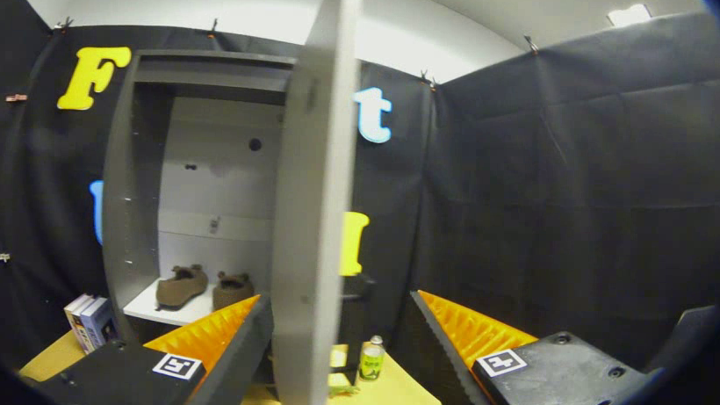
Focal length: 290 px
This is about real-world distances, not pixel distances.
distance from the spot at pixel (x=448, y=256) to the spot at pixel (x=426, y=148) is roughly 53 cm
The distance from the camera to the spot at pixel (x=372, y=136) is 110 cm.
As the crow flies, the spot at pixel (x=384, y=236) to the spot at pixel (x=367, y=47) is 97 cm.
The depth of the spot at pixel (x=386, y=211) is 114 cm.
The spot at pixel (x=426, y=148) lies at roughly 121 cm from the camera.
The camera depth at the spot at pixel (x=448, y=256) is 113 cm.
The distance from the camera to the spot at pixel (x=384, y=236) is 114 cm.
The spot at pixel (x=367, y=47) has a depth from the camera of 114 cm.
